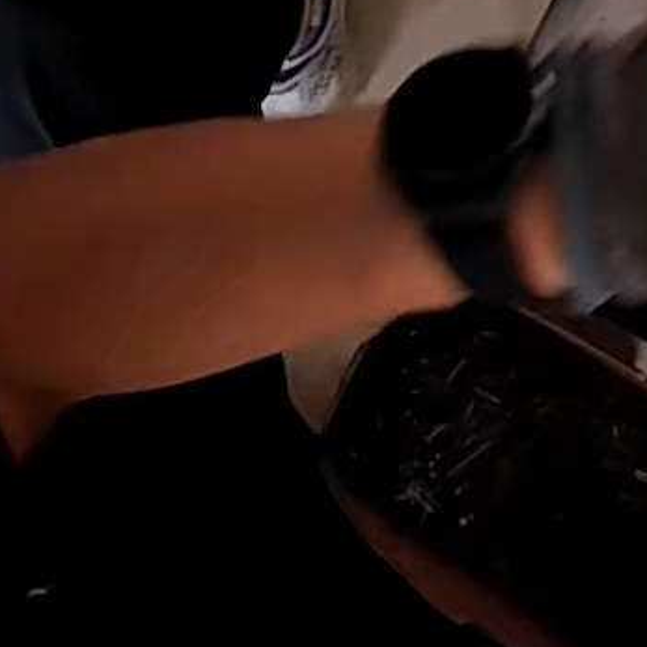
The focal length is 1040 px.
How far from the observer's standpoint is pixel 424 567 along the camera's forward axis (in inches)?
19.29

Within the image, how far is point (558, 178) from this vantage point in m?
0.259

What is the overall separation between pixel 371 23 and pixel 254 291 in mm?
641

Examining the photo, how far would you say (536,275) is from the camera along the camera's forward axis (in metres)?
0.276

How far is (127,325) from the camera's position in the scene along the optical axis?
318 mm

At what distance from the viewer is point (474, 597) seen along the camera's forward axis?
48.9 cm

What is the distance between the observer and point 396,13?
0.912 metres

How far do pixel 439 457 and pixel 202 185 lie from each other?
232 mm

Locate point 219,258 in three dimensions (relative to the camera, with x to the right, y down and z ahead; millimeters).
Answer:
(-33, -20, 326)

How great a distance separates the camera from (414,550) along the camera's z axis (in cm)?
49.6

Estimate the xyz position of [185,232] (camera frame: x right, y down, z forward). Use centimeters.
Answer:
(-4.2, -2.8, 31.7)

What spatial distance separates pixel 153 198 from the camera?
1.011ft

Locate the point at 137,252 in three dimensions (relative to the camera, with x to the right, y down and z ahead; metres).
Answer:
(-0.055, -0.021, 0.310)

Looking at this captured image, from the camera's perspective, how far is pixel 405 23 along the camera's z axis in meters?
0.908
